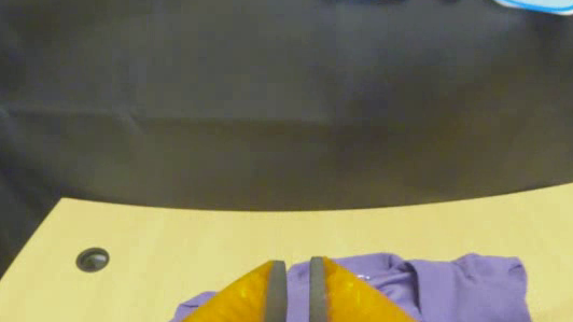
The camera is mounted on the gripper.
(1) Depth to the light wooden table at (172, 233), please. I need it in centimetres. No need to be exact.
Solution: Its depth is about 52cm.
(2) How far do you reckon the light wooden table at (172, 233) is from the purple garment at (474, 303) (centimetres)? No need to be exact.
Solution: 45cm
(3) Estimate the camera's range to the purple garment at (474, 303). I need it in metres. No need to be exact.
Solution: Depth: 0.34m.
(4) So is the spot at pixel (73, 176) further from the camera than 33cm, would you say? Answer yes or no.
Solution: yes
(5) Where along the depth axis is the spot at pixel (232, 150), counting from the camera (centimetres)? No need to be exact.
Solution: 53cm from the camera.
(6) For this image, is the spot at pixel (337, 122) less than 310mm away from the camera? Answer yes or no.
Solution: no
